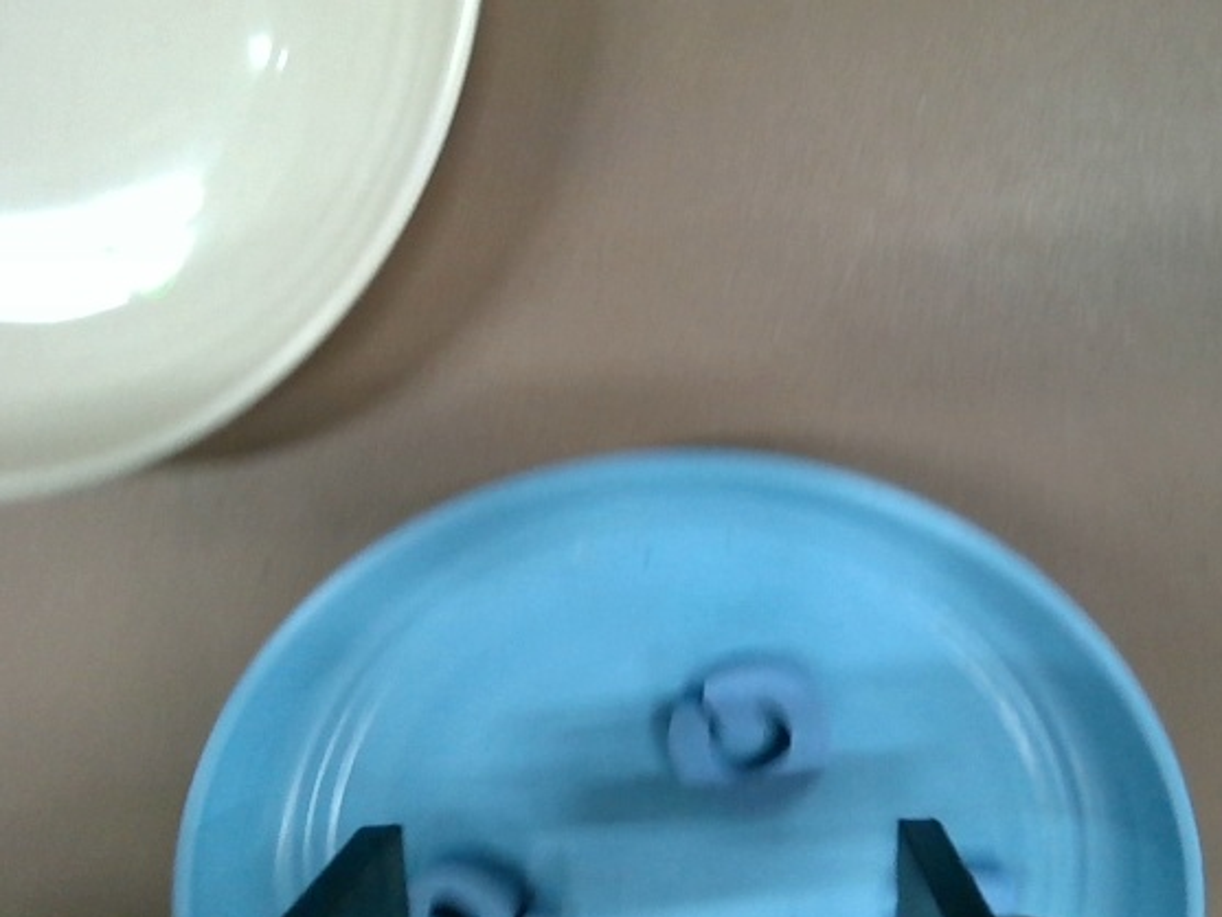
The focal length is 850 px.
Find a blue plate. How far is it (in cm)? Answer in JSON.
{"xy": [439, 661], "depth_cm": 17.3}
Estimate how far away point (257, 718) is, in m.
0.160
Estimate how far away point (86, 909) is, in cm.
19.5
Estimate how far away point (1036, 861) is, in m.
0.180
